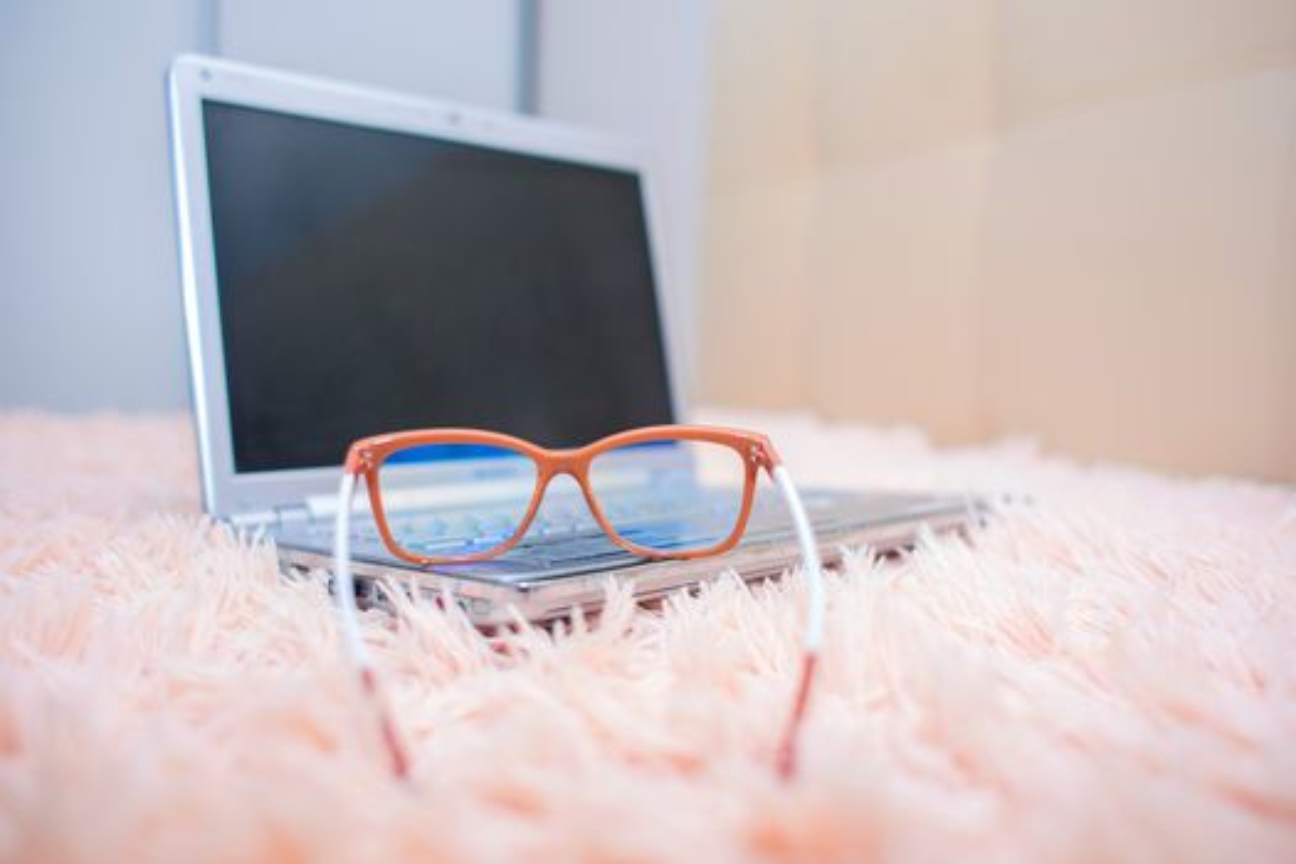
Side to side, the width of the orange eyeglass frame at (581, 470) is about 5in.
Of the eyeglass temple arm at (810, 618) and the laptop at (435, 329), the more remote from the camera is the laptop.
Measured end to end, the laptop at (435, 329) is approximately 14in.
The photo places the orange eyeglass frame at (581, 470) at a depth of 16in.
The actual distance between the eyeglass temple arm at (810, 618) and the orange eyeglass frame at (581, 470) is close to 4in.
